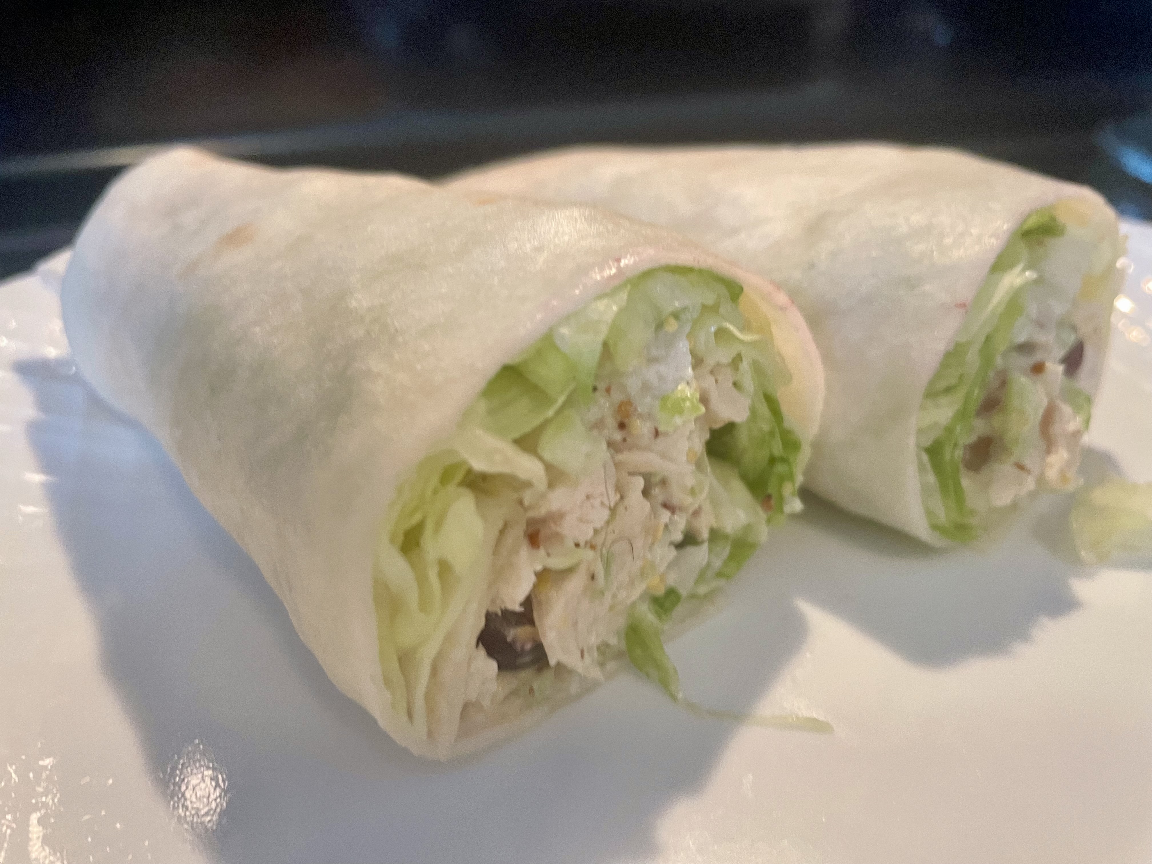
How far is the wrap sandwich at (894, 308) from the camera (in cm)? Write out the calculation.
Edges: (451, 181), (1101, 369)
Real size ≈ 11.7 cm
Apparent size = √((1101 − 451)² + (369 − 181)²) = 677 px
Focal length ≈ 860 px
Distance = focal length × real size / apparent size = 860 × 11.7 / 677 = 14.9 cm
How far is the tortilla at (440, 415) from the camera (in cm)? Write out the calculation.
Edges: (76, 362), (822, 362)
Real size ≈ 12.5 cm
Apparent size = 822 − 76 = 746 px
Distance = focal length × real size / apparent size = 860 × 12.5 / 746 = 14.4 cm
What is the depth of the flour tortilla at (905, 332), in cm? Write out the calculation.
Edges: (449, 183), (1106, 349)
Real size ≈ 11.8 cm
Apparent size = √((1106 − 449)² + (349 − 183)²) = 678 px
Distance = focal length × real size / apparent size = 860 × 11.8 / 678 = 15.0 cm
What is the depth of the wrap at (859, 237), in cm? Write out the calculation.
Edges: (448, 182), (1106, 356)
Real size ≈ 11.8 cm
Apparent size = √((1106 − 448)² + (356 − 182)²) = 681 px
Distance = focal length × real size / apparent size = 860 × 11.8 / 681 = 14.9 cm
